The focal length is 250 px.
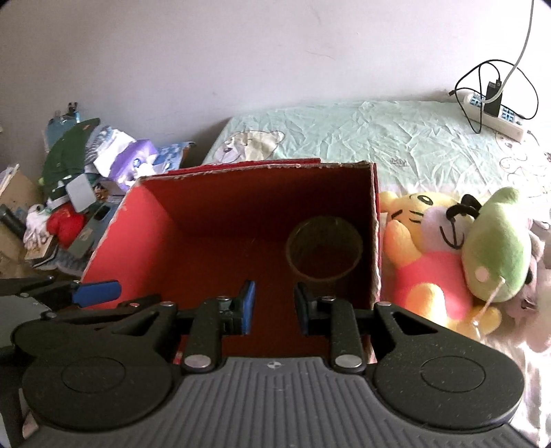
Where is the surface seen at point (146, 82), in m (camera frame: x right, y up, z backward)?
(-0.343, 0.389, -0.553)

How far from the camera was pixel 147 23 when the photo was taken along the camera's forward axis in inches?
16.35

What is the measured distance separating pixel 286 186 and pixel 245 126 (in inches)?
14.53

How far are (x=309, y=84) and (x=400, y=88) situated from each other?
217 millimetres

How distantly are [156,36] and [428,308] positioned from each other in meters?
0.71

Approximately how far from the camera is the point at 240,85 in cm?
54.8

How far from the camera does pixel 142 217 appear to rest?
0.29 metres

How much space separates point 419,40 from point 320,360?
2.022ft

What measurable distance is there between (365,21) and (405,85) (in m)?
0.18

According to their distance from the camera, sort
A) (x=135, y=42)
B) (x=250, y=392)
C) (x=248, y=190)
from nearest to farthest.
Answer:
(x=250, y=392)
(x=248, y=190)
(x=135, y=42)

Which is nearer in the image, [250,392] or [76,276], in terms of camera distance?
[250,392]

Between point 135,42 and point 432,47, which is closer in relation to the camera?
point 432,47

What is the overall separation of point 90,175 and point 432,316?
643 millimetres

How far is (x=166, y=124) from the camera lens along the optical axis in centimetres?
65.6

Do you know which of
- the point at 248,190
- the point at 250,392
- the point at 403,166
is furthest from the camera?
the point at 403,166

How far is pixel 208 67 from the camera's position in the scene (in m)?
0.51

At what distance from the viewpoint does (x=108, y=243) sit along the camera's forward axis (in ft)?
0.79

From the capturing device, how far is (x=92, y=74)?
52.6 cm

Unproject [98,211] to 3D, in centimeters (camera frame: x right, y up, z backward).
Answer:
(-39.3, 3.2, -47.7)

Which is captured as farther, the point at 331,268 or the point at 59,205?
the point at 59,205

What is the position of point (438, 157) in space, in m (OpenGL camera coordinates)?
(0.280, 0.116, -0.357)

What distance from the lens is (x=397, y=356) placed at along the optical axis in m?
0.06

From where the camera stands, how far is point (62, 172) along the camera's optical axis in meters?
0.48
